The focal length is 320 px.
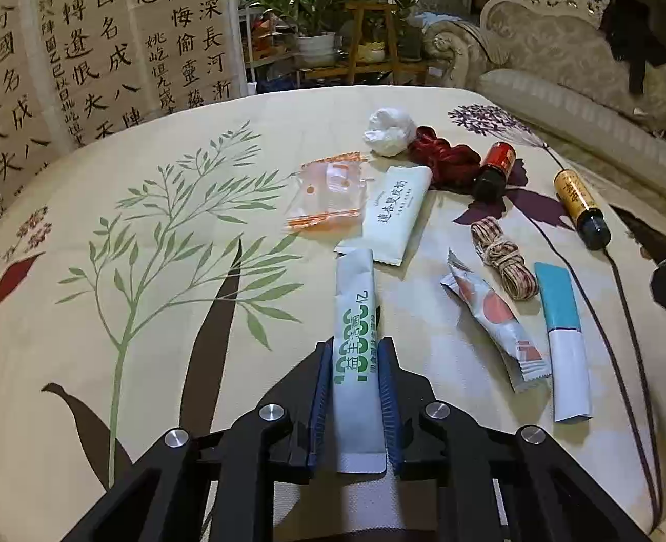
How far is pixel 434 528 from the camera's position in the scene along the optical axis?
0.258ft

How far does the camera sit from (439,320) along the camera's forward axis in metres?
0.139

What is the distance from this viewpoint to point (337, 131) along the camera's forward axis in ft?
0.934

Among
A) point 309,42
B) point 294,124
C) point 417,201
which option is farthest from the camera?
point 309,42

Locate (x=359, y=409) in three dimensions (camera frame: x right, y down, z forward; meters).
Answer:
(0.009, 0.050, 0.105)

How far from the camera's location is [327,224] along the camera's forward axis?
0.588 ft

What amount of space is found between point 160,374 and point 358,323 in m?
0.095

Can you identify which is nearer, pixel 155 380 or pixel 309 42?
pixel 155 380

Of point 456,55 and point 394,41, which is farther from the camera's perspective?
point 456,55

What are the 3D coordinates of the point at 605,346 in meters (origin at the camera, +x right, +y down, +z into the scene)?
(0.143, 0.040, 0.116)

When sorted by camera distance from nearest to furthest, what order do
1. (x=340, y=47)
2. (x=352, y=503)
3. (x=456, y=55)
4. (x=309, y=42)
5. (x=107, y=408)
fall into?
(x=352, y=503), (x=107, y=408), (x=309, y=42), (x=340, y=47), (x=456, y=55)

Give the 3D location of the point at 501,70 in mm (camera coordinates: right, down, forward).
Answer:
(861, -1061, 1223)

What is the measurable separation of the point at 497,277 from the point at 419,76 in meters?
2.857

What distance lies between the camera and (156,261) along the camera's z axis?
0.176 m

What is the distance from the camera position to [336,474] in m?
0.097

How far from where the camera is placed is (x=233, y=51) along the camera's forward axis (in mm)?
822

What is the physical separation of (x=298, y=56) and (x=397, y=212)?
120.4 cm

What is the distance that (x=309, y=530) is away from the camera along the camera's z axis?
0.082 m

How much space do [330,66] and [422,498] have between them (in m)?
1.303

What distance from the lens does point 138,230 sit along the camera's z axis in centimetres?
20.0

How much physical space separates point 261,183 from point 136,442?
188 mm

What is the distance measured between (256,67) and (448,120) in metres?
1.183

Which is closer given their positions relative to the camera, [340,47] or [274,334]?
[274,334]
